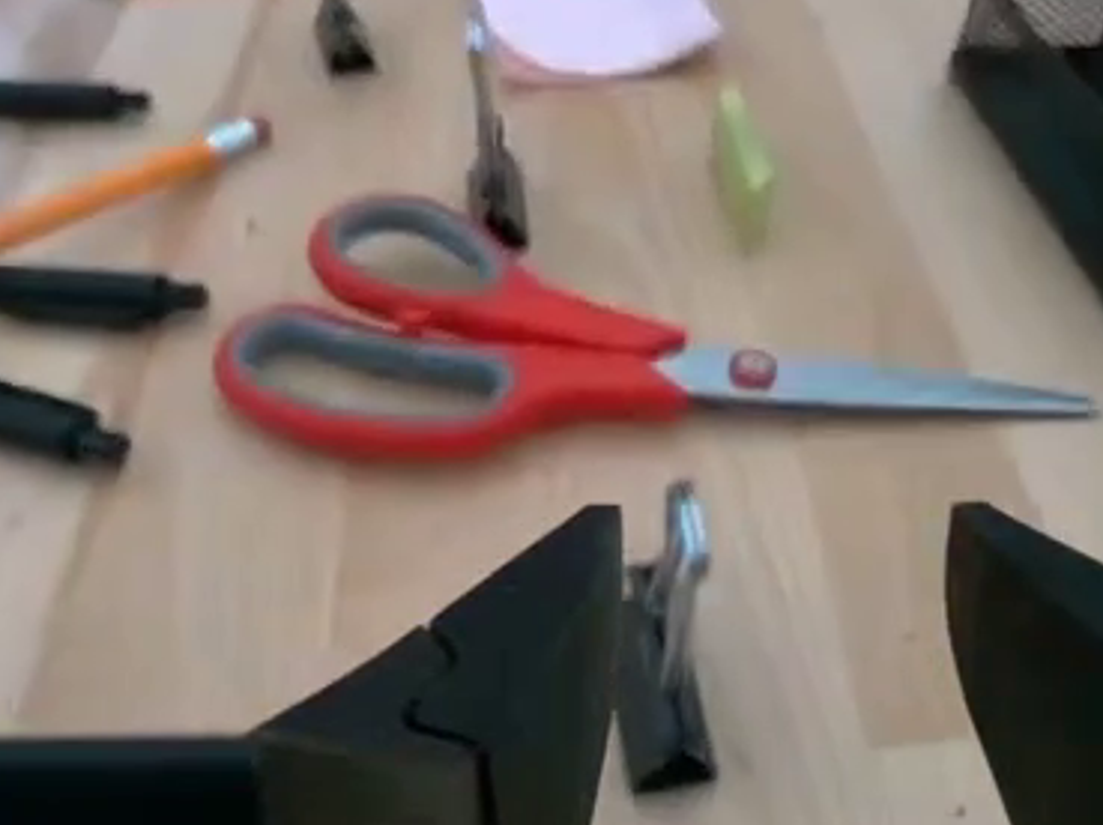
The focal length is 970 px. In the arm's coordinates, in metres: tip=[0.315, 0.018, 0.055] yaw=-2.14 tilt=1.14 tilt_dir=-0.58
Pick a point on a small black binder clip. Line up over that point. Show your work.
Small black binder clip: at (674, 644)
Spot straight below the gripper: (734, 788)
Error right in the picture ≈ -0.011 m
Error up in the picture ≈ 0.020 m
Picture right, in the arm's axes = (cos(yaw), sin(yaw)) = (cos(-2.14), sin(-2.14)) = (-0.539, -0.842)
Picture up, in the arm's axes = (-sin(yaw), cos(yaw)) = (0.842, -0.539)
Move = error right × picture right + error up × picture up = -0.011 × (-0.539, -0.842) + 0.020 × (0.842, -0.539) = (0.023, -0.002) m
New position = tip + move = (0.315, 0.018) + (0.023, -0.002) = (0.338, 0.016) m
Length of the move = √(0.023² + (-0.002)²) = 0.023 m
Lined up already (within 0.02 m)? 0.023 ≥ 0.02, so no
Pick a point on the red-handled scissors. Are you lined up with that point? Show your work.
Red-handled scissors: at (533, 360)
Spot straight below the gripper: (734, 788)
Error right in the picture ≈ -0.042 m
Error up in the picture ≈ 0.086 m
Picture right, in the arm's axes = (cos(yaw), sin(yaw)) = (cos(-2.14), sin(-2.14)) = (-0.539, -0.842)
Picture up, in the arm's axes = (-sin(yaw), cos(yaw)) = (0.842, -0.539)
Move = error right × picture right + error up × picture up = -0.042 × (-0.539, -0.842) + 0.086 × (0.842, -0.539) = (0.095, -0.011) m
New position = tip + move = (0.315, 0.018) + (0.095, -0.011) = (0.410, 0.007) m
Length of the move = √(0.095² + (-0.011)²) = 0.096 m
Lined up (within 0.02 m)? 0.096 ≥ 0.02, so no
